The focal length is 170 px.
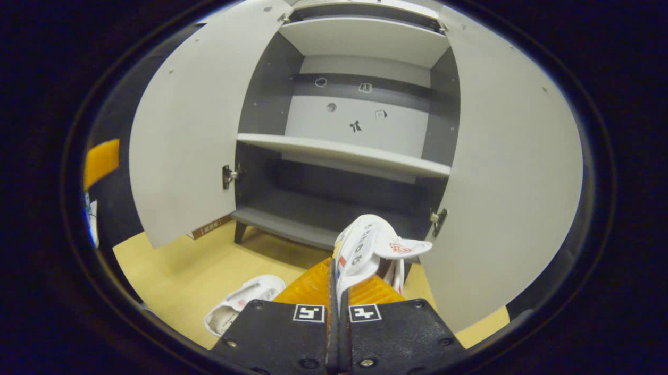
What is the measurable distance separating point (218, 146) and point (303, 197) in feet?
1.040

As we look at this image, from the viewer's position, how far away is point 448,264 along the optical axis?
0.592ft

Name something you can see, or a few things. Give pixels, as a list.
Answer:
- shoe cabinet (361, 40)

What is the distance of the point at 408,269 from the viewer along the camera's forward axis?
0.322 metres

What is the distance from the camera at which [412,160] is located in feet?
0.875

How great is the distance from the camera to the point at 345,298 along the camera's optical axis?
0.262ft

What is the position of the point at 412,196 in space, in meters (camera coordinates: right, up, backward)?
(0.249, -0.030, -0.500)

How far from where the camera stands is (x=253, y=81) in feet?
1.029

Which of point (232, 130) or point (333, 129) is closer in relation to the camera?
point (232, 130)

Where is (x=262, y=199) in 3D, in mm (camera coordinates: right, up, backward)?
(-211, -39, -473)

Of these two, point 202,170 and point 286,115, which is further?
point 286,115

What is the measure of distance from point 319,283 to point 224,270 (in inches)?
14.02

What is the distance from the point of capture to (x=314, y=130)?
571mm

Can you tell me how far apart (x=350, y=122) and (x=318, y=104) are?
14.1 cm

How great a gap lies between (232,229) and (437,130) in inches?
27.60

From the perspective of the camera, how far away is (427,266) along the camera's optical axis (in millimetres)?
235

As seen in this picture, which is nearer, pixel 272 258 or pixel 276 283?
pixel 276 283

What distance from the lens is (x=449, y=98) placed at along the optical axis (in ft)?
0.892
